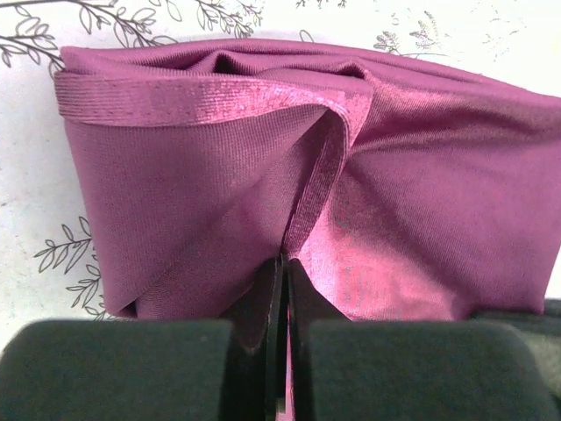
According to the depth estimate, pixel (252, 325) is 7.9 centimetres from the camera.
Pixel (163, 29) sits 9.6 centimetres from the camera.
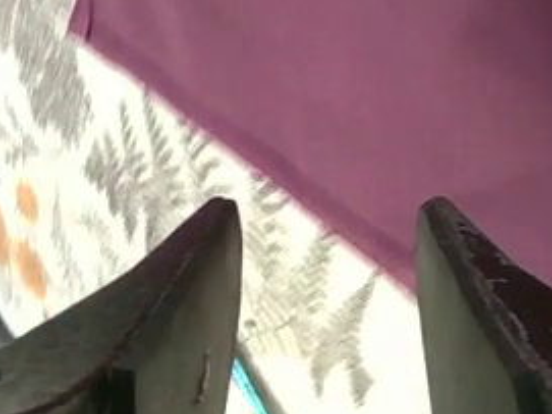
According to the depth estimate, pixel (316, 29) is 22.6 centimetres from the camera.
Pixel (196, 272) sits 10.9 centimetres from the camera.
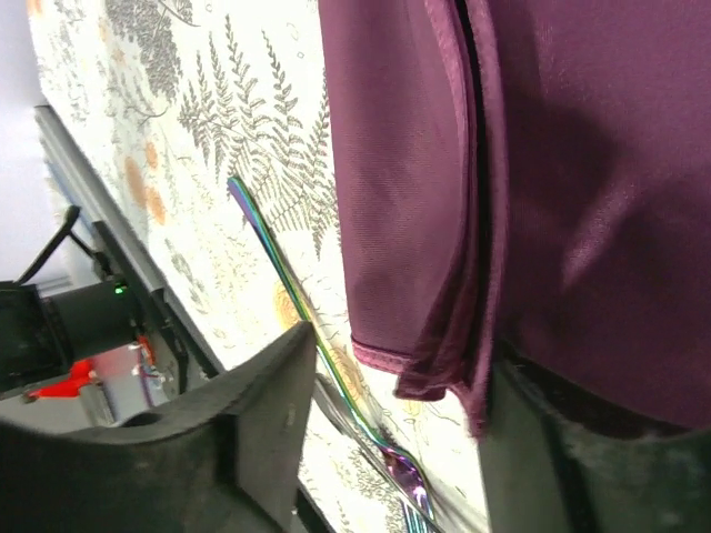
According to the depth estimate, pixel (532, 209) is 11.9 centimetres from the camera.
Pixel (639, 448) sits 4.1 centimetres from the camera.
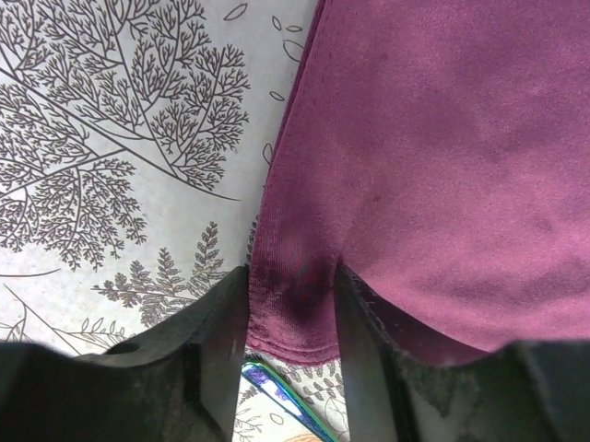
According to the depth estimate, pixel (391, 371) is 6.0 centimetres from the camera.
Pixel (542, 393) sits 3.0 centimetres from the camera.
